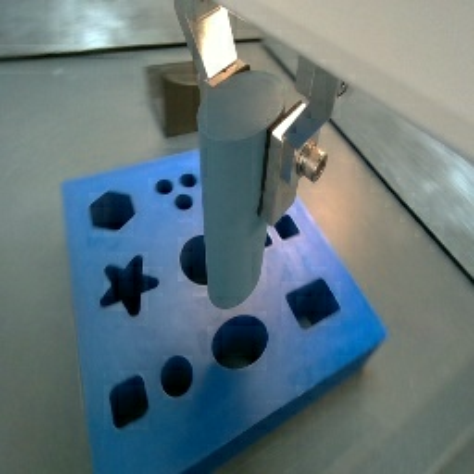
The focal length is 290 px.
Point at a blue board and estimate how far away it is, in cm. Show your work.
Location: (173, 380)
Edge pixels: (77, 324), (361, 294)
Size in pixels = sqrt((361 - 77)^2 + (324 - 294)^2) = 286 px
Physical size: about 23.7 cm
Distance = focal length * physical size / size in pixels = 290 * 23.7 / 286 = 24.0 cm
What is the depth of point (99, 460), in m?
0.173
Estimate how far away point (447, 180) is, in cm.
38.7
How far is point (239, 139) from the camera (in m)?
0.106
